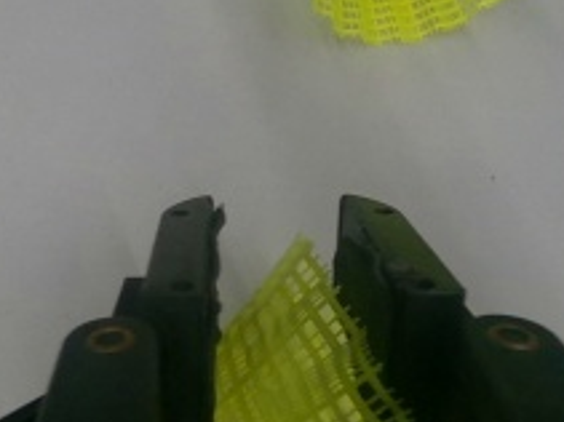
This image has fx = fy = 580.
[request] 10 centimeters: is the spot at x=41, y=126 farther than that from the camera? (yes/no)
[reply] Yes
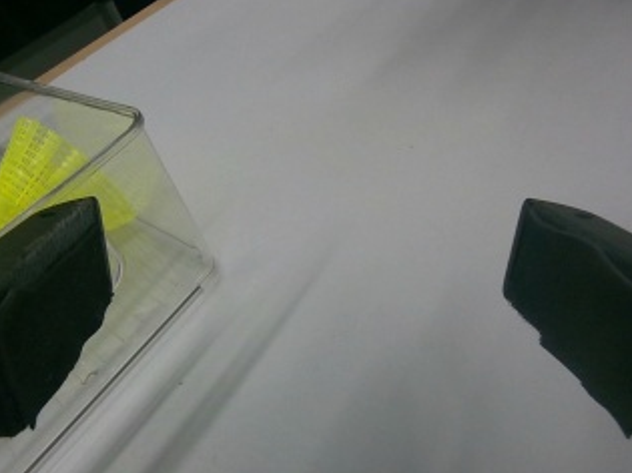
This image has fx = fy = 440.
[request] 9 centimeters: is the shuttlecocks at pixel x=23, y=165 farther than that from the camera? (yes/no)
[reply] Yes
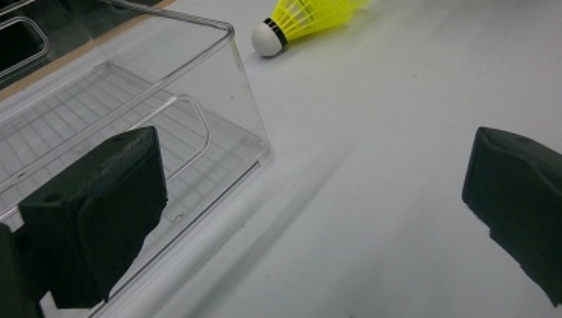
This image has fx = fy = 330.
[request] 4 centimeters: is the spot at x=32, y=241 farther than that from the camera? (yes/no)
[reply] Yes
